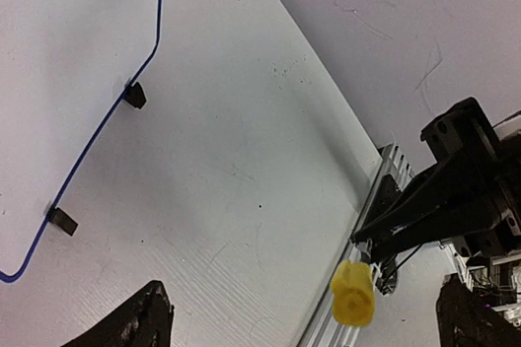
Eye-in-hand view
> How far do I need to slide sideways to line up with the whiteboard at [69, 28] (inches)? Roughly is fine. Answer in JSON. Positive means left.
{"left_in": 6}
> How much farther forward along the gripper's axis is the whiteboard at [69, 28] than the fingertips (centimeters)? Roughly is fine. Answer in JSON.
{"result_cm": 13}
